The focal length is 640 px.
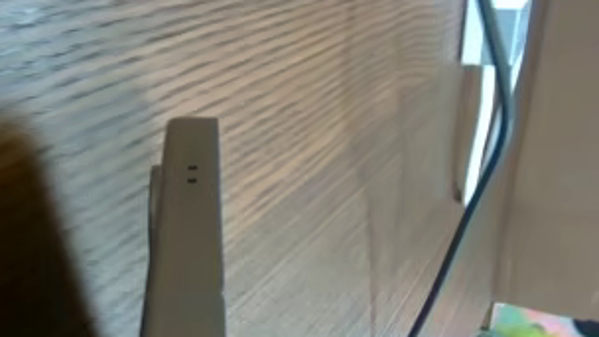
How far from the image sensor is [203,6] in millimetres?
128

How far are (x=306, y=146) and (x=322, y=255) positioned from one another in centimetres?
4.6

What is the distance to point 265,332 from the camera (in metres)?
0.18

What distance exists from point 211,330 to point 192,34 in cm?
7.1

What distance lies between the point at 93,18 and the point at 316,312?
0.15 metres

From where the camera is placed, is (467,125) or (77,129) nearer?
(77,129)

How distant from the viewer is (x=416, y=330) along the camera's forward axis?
0.39 meters

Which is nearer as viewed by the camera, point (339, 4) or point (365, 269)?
point (339, 4)

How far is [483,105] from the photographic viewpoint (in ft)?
1.29

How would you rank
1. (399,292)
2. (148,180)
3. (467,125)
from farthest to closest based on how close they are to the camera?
(467,125), (399,292), (148,180)

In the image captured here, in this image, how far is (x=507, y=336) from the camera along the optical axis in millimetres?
2384

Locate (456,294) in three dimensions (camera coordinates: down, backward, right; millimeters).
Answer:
(103, -539, 124)

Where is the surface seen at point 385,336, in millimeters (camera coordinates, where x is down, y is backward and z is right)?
(84, -326, 42)

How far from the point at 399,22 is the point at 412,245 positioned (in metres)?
0.13

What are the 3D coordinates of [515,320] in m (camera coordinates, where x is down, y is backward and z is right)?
(0.542, -2.371, 0.747)

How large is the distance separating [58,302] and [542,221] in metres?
0.79

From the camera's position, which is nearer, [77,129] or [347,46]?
[77,129]

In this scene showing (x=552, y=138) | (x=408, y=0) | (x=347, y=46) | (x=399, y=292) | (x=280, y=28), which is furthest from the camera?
(x=552, y=138)

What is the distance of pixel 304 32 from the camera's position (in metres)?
0.17

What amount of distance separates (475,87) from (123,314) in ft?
1.04

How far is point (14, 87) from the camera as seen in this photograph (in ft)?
0.28

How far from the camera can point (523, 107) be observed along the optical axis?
2.452ft

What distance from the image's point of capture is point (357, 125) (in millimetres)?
227
